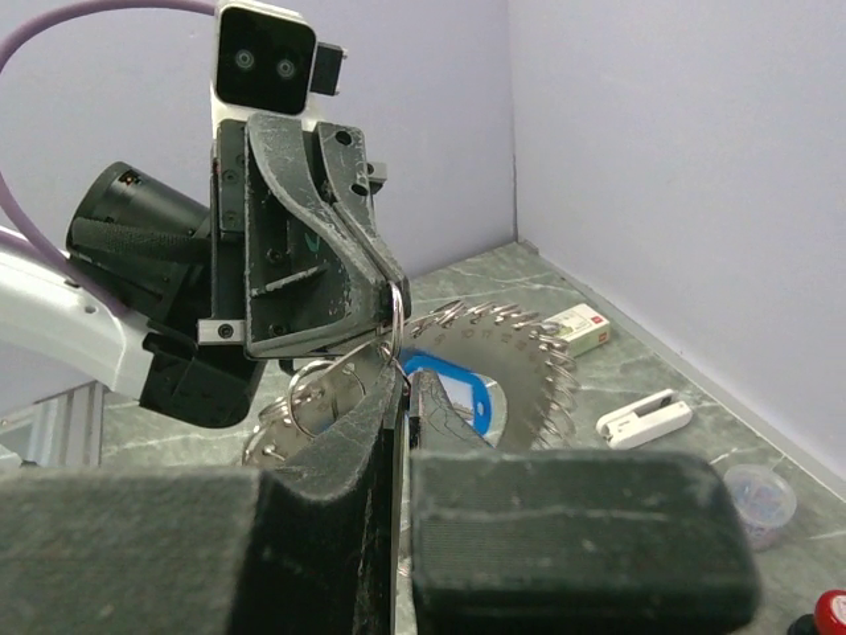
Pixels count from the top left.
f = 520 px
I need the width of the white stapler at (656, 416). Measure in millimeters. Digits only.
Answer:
43
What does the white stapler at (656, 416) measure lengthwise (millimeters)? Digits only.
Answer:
104
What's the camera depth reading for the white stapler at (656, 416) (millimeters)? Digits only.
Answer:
580
